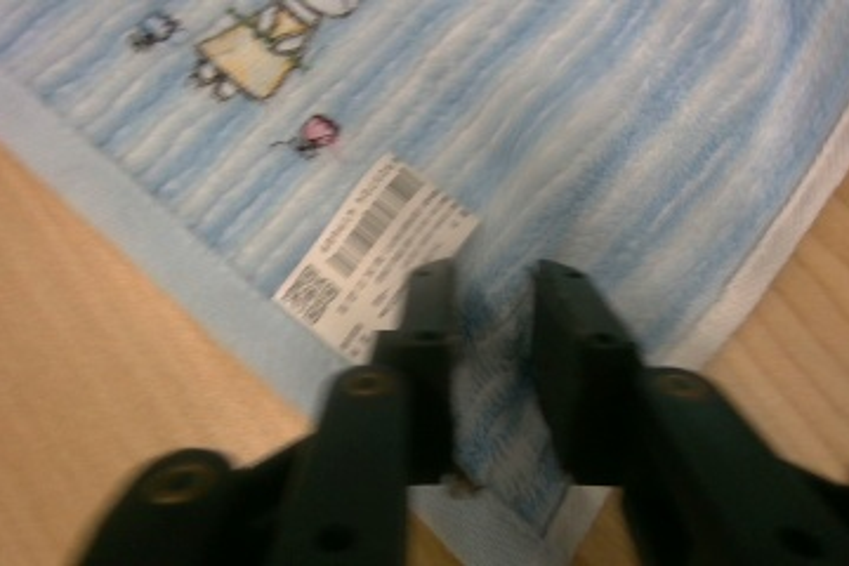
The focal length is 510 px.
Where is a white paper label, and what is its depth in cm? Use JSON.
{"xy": [373, 251], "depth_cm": 11.3}
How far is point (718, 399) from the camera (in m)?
0.067
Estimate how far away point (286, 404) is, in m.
0.109
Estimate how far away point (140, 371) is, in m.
0.110
